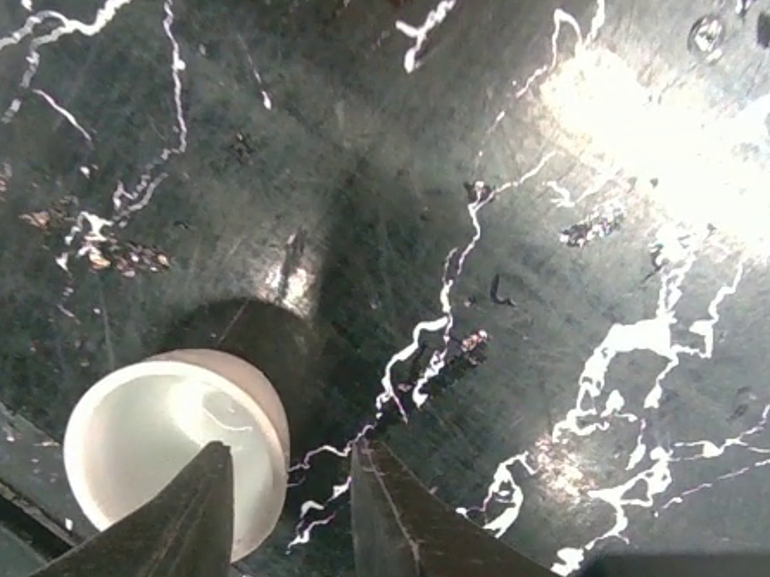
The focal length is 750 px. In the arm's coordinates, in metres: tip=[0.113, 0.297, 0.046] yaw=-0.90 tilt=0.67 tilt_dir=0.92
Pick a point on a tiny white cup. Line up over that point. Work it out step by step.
Tiny white cup: at (166, 437)
Spot straight below the gripper: (272, 432)
Gap right in the image ≈ -0.025 m
Gap up in the image ≈ -0.004 m
Image right, in the arm's axes = (cos(yaw), sin(yaw)) = (cos(-0.90), sin(-0.90)) = (0.622, -0.783)
Image up, in the arm's axes = (-sin(yaw), cos(yaw)) = (0.783, 0.622)
Move = gap right × image right + gap up × image up = -0.025 × (0.622, -0.783) + (-0.004) × (0.783, 0.622) = (-0.019, 0.017) m
Goal = tip + move = (0.113, 0.297) + (-0.019, 0.017) = (0.094, 0.314) m
Length of the move = √((-0.019)² + 0.017²) = 0.025 m
Lined up already (within 0.02 m)? 0.025 ≥ 0.02, so no
